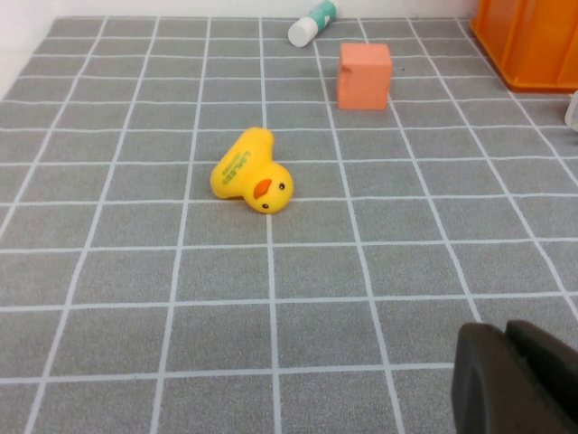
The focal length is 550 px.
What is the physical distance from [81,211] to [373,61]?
0.222 metres

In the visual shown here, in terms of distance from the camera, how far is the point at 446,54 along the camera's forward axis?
488 millimetres

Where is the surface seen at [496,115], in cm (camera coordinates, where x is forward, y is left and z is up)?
(40.9, -15.6, 8.5)

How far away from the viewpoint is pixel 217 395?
233 mm

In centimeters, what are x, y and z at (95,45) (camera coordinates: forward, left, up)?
(48.8, 16.8, 16.2)

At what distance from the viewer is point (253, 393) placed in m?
0.234

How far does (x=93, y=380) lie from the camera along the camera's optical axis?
0.781 feet

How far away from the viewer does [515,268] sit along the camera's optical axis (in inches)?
11.43

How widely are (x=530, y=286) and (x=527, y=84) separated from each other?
0.216 meters

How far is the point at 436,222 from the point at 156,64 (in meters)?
0.278

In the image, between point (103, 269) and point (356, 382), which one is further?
point (103, 269)

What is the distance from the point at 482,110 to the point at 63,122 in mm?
307

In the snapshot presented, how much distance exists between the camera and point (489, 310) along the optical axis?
0.883ft

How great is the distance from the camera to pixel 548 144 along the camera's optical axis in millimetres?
381

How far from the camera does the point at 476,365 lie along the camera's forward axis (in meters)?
0.096

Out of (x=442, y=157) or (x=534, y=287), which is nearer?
(x=534, y=287)

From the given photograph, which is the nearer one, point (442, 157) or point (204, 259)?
point (204, 259)

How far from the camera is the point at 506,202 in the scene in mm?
332

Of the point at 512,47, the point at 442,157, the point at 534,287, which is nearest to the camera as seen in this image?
the point at 534,287

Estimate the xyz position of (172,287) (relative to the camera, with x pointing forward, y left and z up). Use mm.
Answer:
(278, 58, -29)

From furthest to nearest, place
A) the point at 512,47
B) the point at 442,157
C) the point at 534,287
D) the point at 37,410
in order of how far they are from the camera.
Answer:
1. the point at 512,47
2. the point at 442,157
3. the point at 534,287
4. the point at 37,410

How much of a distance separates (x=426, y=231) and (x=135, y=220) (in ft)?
0.545

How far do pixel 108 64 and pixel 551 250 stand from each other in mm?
365
